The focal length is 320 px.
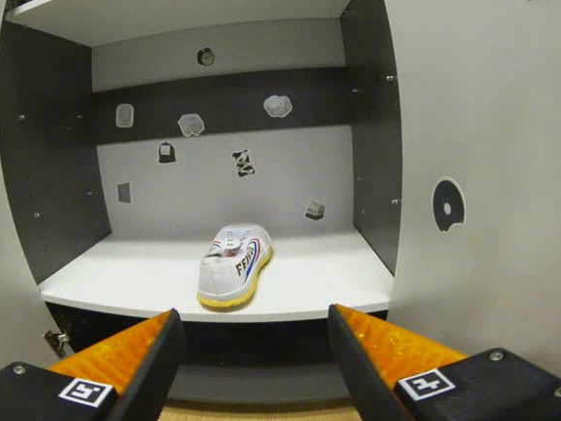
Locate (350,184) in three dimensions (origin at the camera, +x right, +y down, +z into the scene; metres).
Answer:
(0.055, -0.022, 0.236)

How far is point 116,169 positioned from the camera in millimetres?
223

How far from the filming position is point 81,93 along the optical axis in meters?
0.188

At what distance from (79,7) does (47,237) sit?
163 millimetres

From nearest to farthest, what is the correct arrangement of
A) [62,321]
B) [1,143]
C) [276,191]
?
[1,143] → [62,321] → [276,191]

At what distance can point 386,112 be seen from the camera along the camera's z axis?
0.494 feet

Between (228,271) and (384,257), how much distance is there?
0.305 ft

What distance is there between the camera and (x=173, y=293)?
0.158 meters

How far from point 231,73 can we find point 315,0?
0.286ft

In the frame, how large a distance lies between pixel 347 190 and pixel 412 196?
11.8 centimetres

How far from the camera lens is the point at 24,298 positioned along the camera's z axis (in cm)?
12.7

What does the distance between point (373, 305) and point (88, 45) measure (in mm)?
284

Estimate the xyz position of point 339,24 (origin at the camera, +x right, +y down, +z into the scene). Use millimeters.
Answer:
(49, -156, 195)

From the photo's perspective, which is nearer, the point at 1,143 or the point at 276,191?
the point at 1,143

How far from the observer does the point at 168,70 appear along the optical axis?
201 millimetres

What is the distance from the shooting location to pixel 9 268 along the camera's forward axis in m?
0.118

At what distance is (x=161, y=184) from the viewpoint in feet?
0.753

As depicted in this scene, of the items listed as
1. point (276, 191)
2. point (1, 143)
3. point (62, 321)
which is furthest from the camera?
point (276, 191)

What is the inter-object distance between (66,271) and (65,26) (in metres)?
0.186

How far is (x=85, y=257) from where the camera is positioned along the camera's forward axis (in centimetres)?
19.6

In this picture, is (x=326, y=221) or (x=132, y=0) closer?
(x=132, y=0)

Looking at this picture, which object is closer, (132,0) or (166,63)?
(132,0)

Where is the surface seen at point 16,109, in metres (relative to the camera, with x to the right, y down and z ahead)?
(-0.150, -0.059, 0.120)
